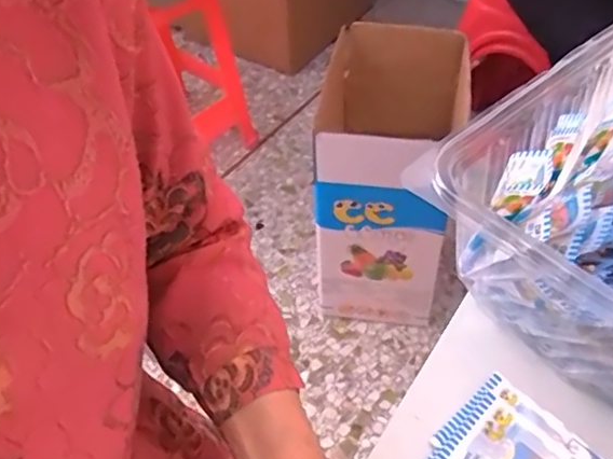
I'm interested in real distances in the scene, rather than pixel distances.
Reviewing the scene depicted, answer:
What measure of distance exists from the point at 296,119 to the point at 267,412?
1.380 meters

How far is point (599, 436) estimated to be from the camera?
384 mm

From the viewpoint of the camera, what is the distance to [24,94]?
231 mm

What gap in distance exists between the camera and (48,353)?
248 mm

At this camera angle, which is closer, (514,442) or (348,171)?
(514,442)

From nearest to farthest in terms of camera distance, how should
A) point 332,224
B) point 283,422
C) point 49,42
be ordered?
1. point 49,42
2. point 283,422
3. point 332,224

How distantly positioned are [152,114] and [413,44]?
84.2cm

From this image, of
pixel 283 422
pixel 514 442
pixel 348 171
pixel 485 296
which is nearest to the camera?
pixel 283 422

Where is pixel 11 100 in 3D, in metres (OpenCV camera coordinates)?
(-0.104, -0.046, 0.227)

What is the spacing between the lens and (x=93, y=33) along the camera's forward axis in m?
0.245

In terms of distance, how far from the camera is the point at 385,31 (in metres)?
1.085

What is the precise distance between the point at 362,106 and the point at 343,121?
0.153 feet

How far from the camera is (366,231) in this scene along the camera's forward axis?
40.49 inches

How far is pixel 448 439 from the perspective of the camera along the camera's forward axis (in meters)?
0.385

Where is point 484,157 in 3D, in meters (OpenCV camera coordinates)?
(0.120, -0.048, 0.406)

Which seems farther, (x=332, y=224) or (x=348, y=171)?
(x=332, y=224)

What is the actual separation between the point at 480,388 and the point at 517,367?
3.6 centimetres

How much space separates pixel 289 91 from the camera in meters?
1.707

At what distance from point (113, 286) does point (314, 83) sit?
61.22 inches

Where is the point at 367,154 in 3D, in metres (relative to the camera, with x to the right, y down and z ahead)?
(0.088, -0.107, 0.869)

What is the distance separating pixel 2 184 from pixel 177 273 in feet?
0.465

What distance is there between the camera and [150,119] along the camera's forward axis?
0.309 m

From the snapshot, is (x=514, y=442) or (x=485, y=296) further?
(x=485, y=296)
